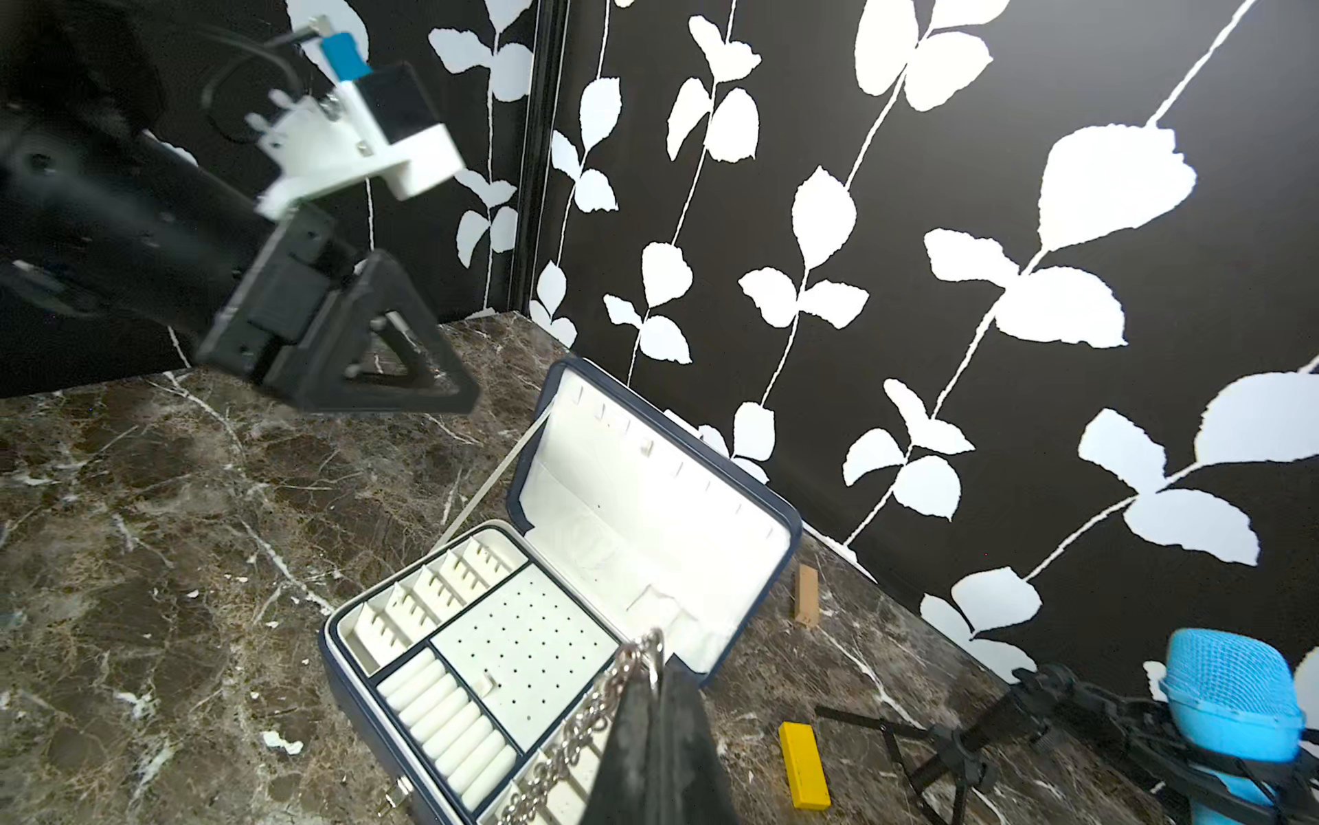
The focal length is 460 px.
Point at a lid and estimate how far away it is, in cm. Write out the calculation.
Pixel: (648, 520)
Endpoints: (529, 442), (757, 606)
Apparent size = √((757 − 529)² + (606 − 442)²) = 281 px
Actual size ≈ 24.4 cm
Depth = focal length × actual size ÷ apparent size = 460 × 24.4 ÷ 281 = 39.9 cm
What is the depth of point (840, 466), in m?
0.62
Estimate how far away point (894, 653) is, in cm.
53.3
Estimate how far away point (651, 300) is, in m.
0.74
